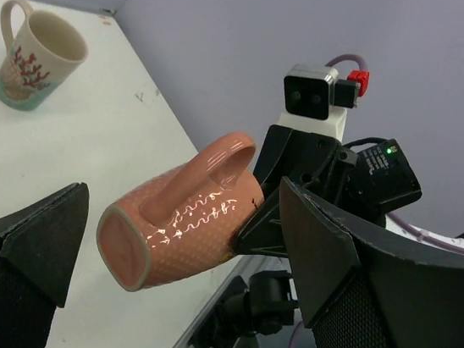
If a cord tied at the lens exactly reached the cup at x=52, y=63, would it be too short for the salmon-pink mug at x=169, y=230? No.
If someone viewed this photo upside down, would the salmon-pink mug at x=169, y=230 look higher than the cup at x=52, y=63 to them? Yes.
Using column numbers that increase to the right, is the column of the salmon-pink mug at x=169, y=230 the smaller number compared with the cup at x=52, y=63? No.
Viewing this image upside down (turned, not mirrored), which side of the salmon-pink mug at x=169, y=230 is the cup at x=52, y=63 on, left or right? Right.
